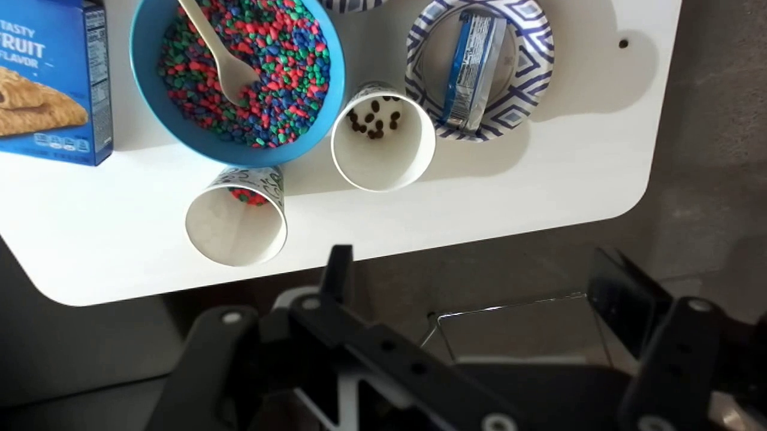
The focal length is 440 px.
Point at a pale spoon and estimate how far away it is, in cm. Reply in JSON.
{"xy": [232, 75], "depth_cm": 40.4}
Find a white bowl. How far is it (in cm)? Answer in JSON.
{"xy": [534, 57], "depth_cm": 43.6}
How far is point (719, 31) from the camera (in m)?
1.246
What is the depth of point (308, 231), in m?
0.534
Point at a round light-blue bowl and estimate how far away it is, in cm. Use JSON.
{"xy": [233, 154], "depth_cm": 41.8}
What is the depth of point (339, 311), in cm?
11.4
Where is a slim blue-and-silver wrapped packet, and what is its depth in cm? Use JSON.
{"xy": [473, 69], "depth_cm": 42.8}
